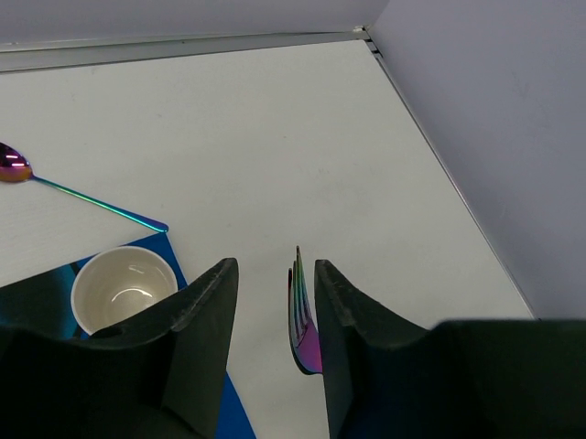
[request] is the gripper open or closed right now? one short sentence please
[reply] it's open, with a clear gap between the fingers.
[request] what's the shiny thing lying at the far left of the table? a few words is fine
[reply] a rainbow-coloured metal spoon
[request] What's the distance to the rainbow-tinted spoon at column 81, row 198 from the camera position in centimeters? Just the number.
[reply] 40.1
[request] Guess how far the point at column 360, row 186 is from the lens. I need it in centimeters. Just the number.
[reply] 55.7
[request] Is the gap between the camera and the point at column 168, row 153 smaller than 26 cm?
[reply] No.
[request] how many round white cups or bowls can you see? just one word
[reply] one
